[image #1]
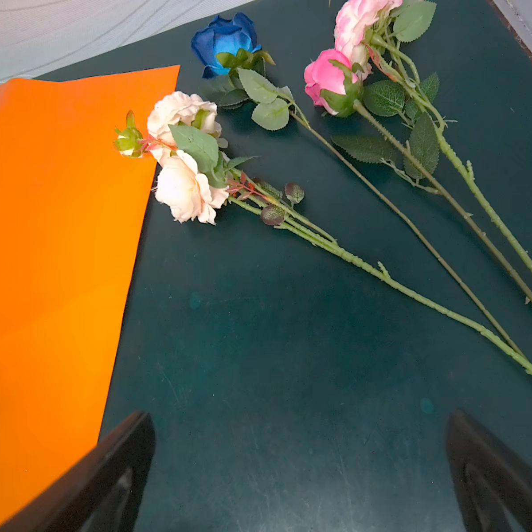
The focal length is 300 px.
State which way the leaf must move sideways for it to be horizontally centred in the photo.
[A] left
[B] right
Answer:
A
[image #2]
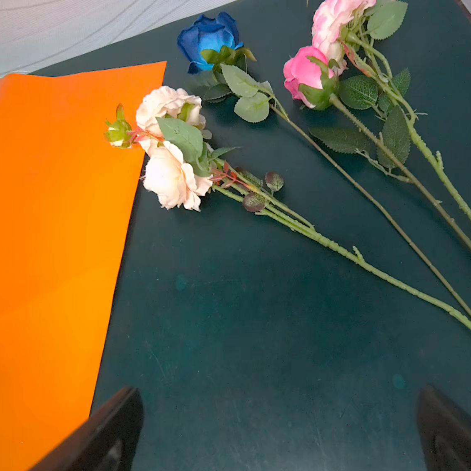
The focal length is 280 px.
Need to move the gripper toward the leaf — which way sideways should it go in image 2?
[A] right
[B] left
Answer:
A
